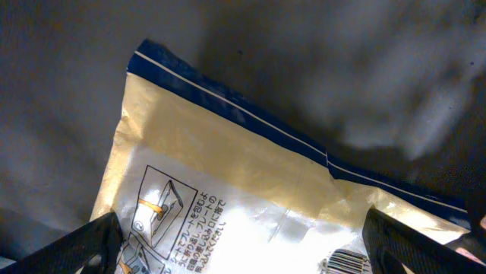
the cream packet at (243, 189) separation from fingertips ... 1.6 centimeters.
